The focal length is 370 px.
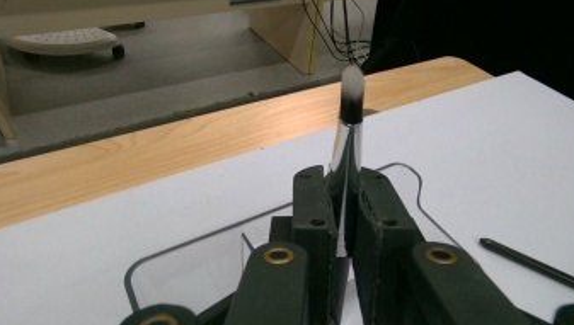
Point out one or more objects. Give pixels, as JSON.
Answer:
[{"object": "makeup brush", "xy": [351, 101]}]

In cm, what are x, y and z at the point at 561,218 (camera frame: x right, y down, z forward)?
(22.8, 4.7, 29.5)

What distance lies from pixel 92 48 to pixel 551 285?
1.746 m

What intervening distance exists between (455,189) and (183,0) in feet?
3.983

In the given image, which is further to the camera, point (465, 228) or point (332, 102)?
point (332, 102)

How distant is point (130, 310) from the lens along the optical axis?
0.213 m

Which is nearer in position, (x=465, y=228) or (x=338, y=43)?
(x=465, y=228)

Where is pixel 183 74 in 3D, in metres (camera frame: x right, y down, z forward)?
(-0.449, -0.384, 1.637)

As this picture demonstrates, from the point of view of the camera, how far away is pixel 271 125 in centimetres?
39.4

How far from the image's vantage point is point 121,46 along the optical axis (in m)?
1.685

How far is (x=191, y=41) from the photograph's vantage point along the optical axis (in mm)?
1877

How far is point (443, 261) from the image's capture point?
67 millimetres

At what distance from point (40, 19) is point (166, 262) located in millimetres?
1166

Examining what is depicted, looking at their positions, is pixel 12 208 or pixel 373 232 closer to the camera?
pixel 373 232

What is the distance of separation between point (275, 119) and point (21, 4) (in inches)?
41.02

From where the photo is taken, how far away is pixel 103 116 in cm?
136.7

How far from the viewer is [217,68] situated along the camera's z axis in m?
1.697

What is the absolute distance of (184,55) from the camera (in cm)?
177.0
